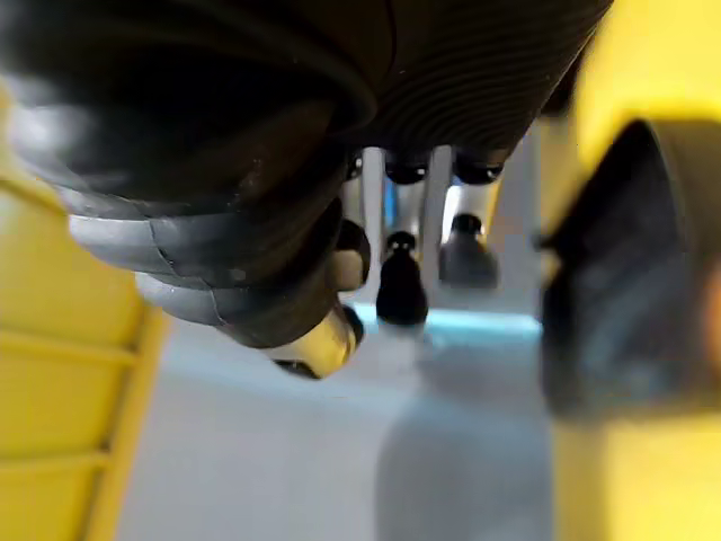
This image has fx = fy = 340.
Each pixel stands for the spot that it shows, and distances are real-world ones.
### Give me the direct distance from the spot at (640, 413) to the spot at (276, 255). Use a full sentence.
The spot at (276, 255) lies at a distance from the spot at (640, 413) of about 25.4cm.

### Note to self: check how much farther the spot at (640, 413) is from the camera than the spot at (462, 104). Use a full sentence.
Behind the spot at (462, 104), at a greater camera distance, sits the spot at (640, 413), by 14.0cm.

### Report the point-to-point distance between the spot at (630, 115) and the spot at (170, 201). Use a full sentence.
The Euclidean distance from the spot at (630, 115) to the spot at (170, 201) measures 30.0cm.

